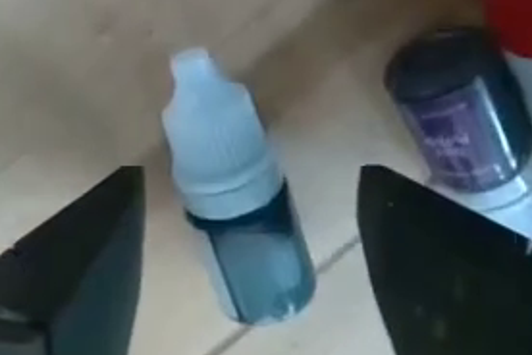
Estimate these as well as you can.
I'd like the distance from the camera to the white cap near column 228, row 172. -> About 4 inches.
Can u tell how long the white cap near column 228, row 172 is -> About 1 inch.
